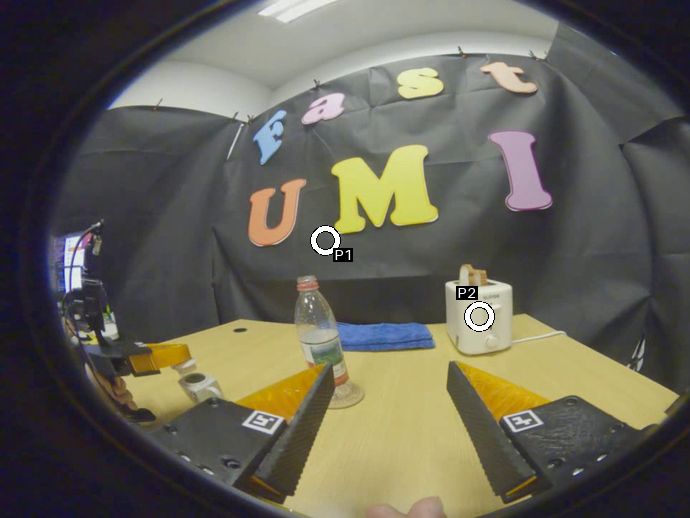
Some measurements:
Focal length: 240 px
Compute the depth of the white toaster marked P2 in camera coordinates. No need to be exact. approx. 15 in
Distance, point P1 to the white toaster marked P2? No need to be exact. approx. 24 in
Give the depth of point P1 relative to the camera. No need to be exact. approx. 33 in
